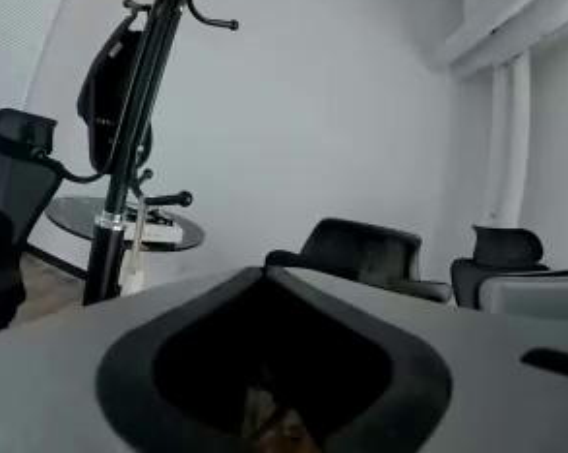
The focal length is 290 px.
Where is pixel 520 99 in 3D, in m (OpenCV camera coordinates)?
(1.262, -0.560, 1.220)

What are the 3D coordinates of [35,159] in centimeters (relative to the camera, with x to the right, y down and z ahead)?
(-101.6, -20.2, 95.5)

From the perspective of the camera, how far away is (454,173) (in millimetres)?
1754

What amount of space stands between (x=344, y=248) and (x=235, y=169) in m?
1.177

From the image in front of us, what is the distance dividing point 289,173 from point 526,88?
1.430 m

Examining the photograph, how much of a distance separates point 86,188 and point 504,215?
259.8 cm

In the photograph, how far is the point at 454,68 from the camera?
1.611 metres

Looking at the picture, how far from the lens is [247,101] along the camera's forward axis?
173.5 centimetres

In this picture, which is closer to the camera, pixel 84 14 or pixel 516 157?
pixel 516 157

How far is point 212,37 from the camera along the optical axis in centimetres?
167.2

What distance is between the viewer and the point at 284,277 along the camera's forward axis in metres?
0.116

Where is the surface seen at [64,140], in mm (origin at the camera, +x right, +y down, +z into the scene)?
(-1617, -532, 1766)

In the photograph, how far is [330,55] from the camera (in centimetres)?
165.4

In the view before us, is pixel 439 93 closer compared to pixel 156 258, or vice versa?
pixel 439 93

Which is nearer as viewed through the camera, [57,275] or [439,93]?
[439,93]

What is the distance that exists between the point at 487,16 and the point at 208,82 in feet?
5.528

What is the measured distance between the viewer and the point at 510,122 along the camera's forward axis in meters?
1.319

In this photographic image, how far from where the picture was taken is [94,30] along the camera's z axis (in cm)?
161.5

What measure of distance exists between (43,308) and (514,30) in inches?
118.33

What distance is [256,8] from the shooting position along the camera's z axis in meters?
1.620

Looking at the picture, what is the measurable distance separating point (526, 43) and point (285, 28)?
144.4 centimetres
